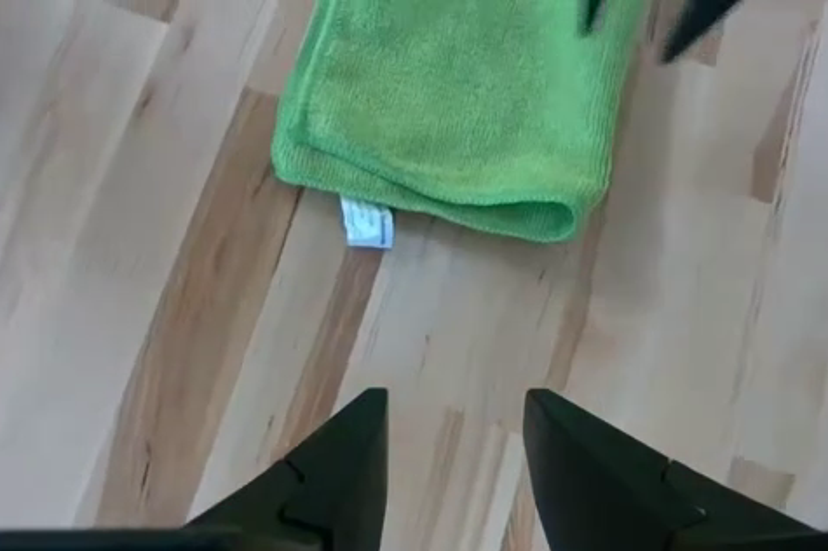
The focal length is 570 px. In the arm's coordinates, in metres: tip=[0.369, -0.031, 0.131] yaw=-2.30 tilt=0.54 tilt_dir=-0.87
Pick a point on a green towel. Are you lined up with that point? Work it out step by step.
Green towel: pixel (452, 105)
Where the gripper would land: (412, 421)
Gap right in the picture ≈ 0.020 m
Gap up in the picture ≈ 0.150 m
Picture right, in the arm's axes = (cos(yaw), sin(yaw)) = (cos(-2.30), sin(-2.30)) = (-0.666, -0.746)
Picture up, in the arm's axes = (-sin(yaw), cos(yaw)) = (0.746, -0.666)
Move = gap right × picture right + gap up × picture up = 0.020 × (-0.666, -0.746) + 0.150 × (0.746, -0.666) = (0.099, -0.115) m
New position = tip + move = (0.369, -0.031) + (0.099, -0.115) = (0.468, -0.146) m
Distance to move = √(0.099² + (-0.115)²) = 0.152 m
Lined up (within 0.02 m)? 0.152 ≥ 0.02, so no
